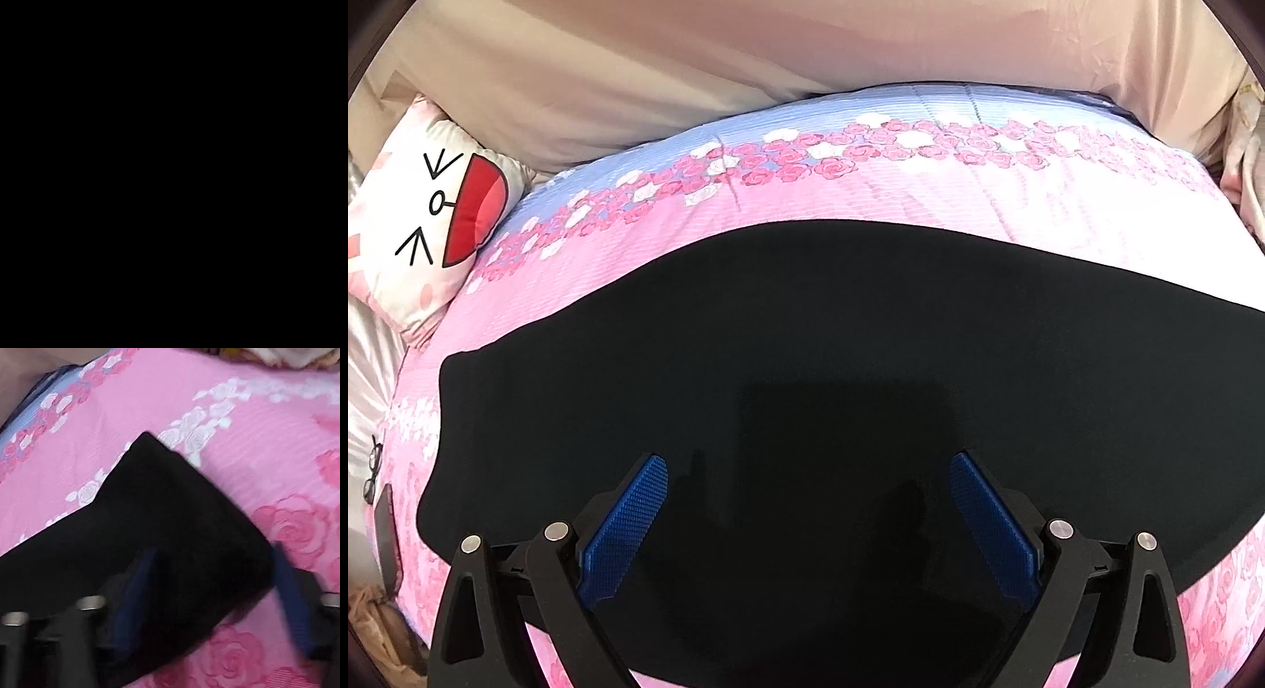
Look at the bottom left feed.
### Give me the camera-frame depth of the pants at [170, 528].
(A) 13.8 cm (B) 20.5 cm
(A)

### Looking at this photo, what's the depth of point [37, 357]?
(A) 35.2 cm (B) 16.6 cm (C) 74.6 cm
(A)

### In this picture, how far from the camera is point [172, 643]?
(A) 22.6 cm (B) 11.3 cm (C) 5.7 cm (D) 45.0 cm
(B)

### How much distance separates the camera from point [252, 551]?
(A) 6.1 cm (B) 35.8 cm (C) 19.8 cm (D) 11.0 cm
(D)

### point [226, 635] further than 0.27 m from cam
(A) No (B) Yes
(A)

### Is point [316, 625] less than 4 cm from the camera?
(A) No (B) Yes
(A)

